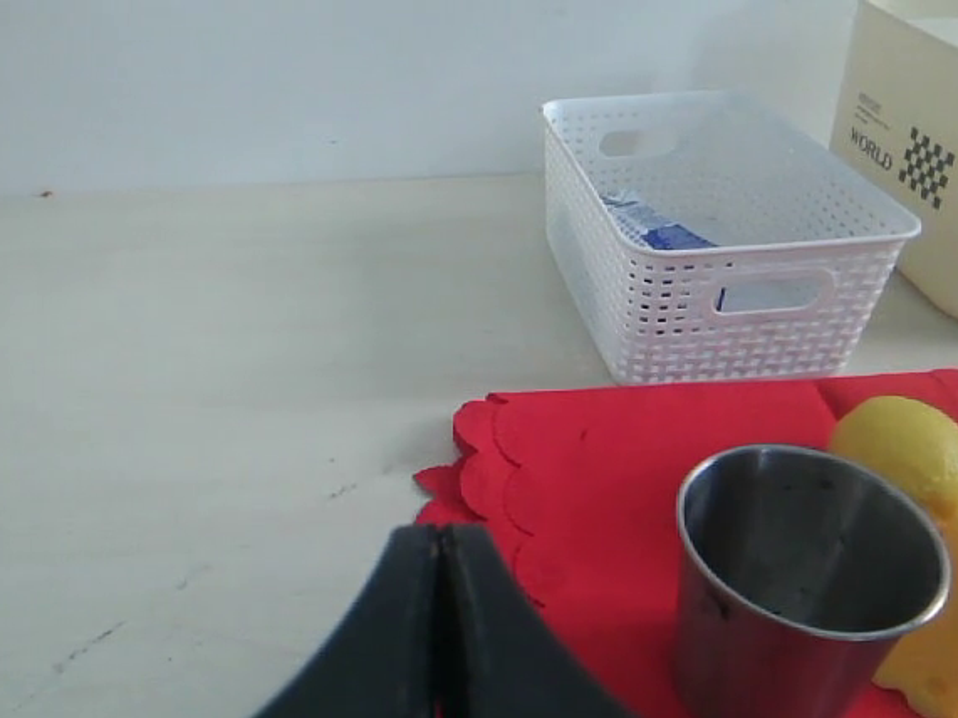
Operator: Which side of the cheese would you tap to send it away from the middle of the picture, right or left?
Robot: left
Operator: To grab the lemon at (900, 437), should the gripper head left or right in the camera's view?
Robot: right
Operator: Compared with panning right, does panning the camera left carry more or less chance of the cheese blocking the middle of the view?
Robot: less
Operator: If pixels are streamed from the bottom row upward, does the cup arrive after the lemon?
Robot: no
